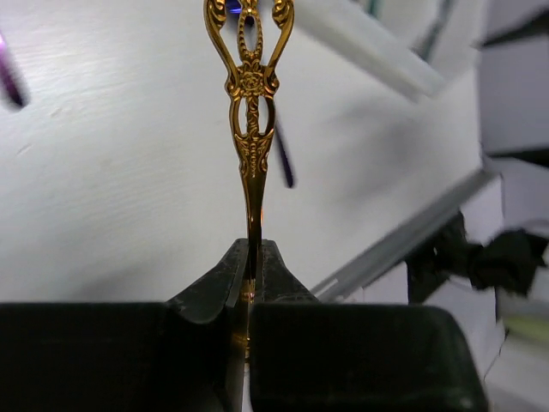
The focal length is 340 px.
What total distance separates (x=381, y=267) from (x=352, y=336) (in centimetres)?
46.7

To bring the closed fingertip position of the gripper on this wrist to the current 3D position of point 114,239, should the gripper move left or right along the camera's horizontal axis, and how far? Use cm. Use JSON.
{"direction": "left", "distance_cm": 11.2}

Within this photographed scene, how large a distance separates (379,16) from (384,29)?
0.05 metres

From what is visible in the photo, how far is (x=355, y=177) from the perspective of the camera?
1.396 feet

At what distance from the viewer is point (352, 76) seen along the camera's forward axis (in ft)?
1.32

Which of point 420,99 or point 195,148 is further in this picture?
point 420,99

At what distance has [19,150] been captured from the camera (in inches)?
8.47

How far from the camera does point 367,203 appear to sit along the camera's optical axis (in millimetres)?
446

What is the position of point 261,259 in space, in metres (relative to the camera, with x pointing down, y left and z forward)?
(0.017, 0.002, 0.116)

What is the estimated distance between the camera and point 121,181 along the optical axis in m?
0.26

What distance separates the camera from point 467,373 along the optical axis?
30 mm

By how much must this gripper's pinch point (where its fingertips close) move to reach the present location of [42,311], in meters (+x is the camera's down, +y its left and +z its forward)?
(-0.006, 0.018, -0.116)

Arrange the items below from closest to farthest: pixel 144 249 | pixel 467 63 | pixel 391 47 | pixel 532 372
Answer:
pixel 144 249 → pixel 391 47 → pixel 467 63 → pixel 532 372

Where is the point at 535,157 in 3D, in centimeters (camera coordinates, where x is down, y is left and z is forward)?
(-3.9, -20.1, 25.0)

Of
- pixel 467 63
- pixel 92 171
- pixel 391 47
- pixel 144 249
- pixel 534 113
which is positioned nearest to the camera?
pixel 92 171

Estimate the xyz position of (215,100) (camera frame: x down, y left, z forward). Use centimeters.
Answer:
(-9.6, 4.6, 29.8)

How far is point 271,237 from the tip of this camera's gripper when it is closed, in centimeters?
20.3

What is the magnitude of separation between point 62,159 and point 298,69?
0.24m

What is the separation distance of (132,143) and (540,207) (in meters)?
0.78

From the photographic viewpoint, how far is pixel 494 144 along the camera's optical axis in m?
0.68

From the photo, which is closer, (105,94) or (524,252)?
(105,94)

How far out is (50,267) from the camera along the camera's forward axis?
0.23 meters

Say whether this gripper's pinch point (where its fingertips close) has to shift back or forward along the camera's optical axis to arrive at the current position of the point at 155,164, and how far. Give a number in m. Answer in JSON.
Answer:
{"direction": "forward", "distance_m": 0.121}

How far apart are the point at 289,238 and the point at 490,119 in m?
0.56

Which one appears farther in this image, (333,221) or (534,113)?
(534,113)

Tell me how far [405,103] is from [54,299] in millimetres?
475

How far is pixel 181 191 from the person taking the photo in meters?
0.29
